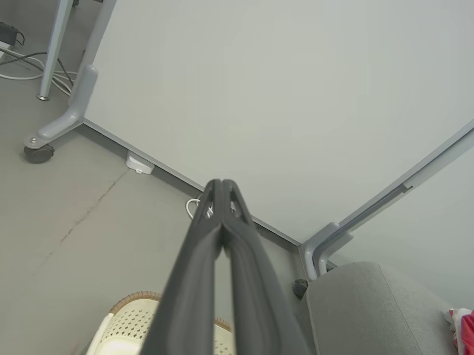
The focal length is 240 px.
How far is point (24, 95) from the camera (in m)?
0.785
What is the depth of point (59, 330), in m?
0.425
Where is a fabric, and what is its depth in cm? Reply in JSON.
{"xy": [376, 313], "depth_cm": 51.9}
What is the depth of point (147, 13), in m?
0.597
